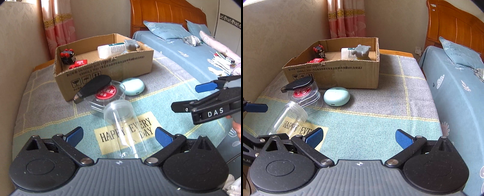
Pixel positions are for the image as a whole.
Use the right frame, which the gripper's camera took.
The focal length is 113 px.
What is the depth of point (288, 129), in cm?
20.5
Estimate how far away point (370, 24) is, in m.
1.12
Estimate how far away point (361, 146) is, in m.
0.18
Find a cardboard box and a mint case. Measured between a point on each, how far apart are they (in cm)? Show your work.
Cardboard box: pixel (341, 74), depth ≈ 24.8 cm
Mint case: pixel (336, 96), depth ≈ 23.6 cm
Gap in the image plane ≈ 5.3 cm
Depth gap = 24.8 - 23.6 = 1.2 cm
Total distance = √(gap in the image plane² + depth gap²) = √(5.3² + 1.2²) = 5.4 cm
